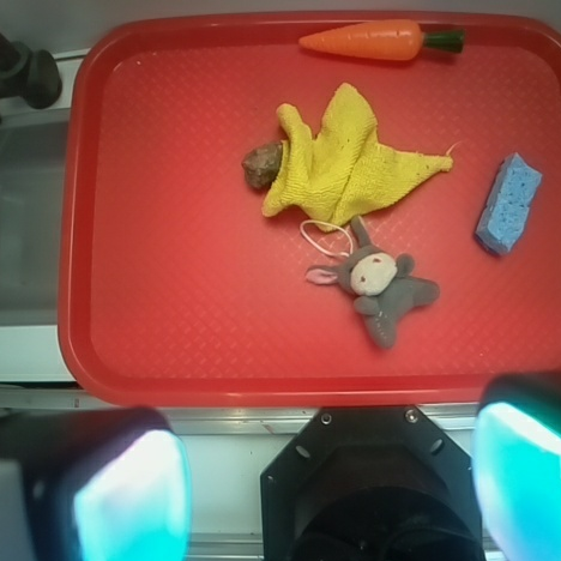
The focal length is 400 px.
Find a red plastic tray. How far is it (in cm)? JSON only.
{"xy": [187, 325], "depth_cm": 29.6}
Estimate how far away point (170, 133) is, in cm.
31.1
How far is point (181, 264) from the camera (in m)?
0.30
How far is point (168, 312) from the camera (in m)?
0.30
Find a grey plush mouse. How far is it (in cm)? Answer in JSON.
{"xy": [379, 283], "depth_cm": 26.5}
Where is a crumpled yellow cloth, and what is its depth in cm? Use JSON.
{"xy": [336, 167], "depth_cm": 27.7}
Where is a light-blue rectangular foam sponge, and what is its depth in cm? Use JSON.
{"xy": [508, 201], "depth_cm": 28.6}
